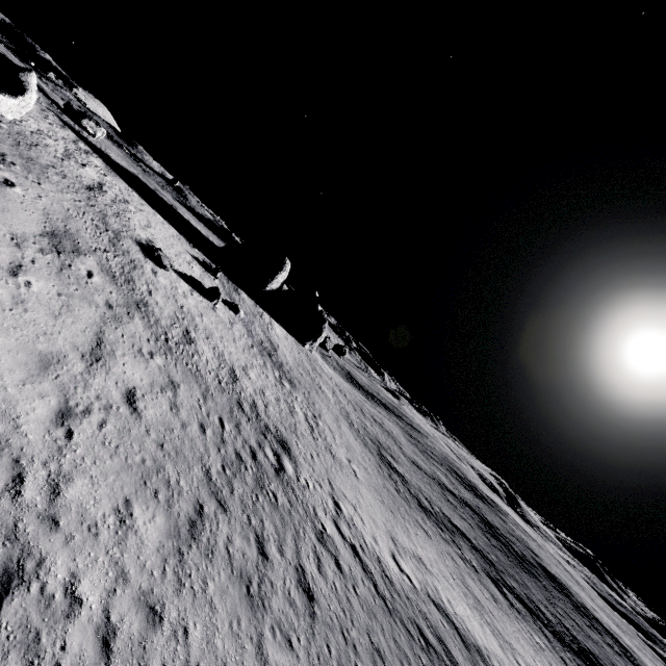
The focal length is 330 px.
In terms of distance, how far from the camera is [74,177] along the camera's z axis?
20000mm

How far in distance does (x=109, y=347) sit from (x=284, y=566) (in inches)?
388

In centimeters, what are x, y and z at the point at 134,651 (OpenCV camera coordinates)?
(-365, 588, 614)

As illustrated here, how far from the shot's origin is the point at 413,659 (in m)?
12.9

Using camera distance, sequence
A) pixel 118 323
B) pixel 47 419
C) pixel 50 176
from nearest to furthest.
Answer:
pixel 47 419
pixel 118 323
pixel 50 176

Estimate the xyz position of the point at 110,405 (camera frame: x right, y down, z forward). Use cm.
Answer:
(-679, 221, 1018)

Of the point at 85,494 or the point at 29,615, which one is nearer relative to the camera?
the point at 29,615

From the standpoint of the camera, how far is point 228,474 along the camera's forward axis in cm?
1266

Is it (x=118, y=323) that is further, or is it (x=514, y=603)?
(x=514, y=603)

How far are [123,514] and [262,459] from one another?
8163 mm

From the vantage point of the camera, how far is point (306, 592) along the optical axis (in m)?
11.1

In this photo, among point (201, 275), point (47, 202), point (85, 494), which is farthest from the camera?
point (201, 275)

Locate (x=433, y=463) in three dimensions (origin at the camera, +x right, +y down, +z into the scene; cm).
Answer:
(1734, 2255, 5750)

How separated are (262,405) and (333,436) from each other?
10195mm

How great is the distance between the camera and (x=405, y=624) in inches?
565

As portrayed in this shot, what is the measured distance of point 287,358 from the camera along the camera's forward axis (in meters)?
37.3

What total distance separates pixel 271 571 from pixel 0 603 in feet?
23.2

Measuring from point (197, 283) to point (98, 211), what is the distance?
8747 millimetres

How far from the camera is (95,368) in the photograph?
35.1 ft

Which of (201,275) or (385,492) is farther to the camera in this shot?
(201,275)

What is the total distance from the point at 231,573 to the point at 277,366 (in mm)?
22746

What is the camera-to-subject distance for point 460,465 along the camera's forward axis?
79250mm

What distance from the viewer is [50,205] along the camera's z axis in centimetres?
1539
